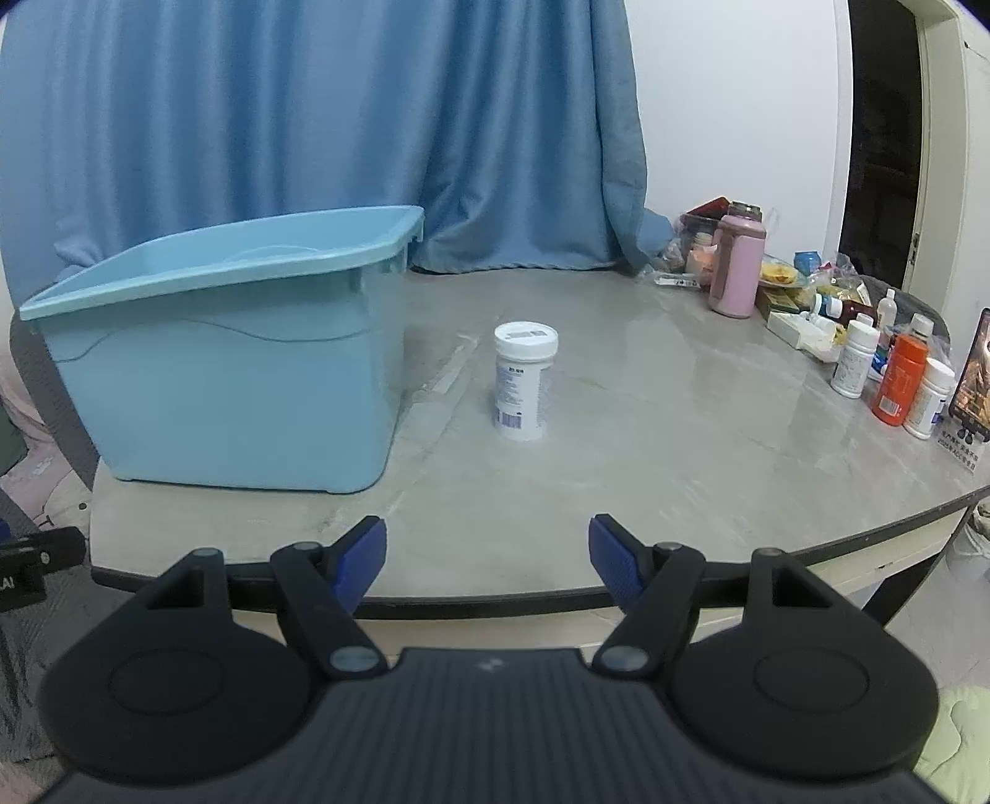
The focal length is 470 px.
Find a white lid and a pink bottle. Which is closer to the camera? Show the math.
White lid: pixel (527, 341), depth ≈ 33.9 cm
Pink bottle: pixel (740, 238), depth ≈ 60.8 cm
Depths: 33.9 < 60.8
Answer: white lid
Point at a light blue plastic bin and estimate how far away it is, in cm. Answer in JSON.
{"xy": [235, 353], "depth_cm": 24.0}
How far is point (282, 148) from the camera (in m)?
0.721
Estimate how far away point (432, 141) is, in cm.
70.5
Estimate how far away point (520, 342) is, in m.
0.339
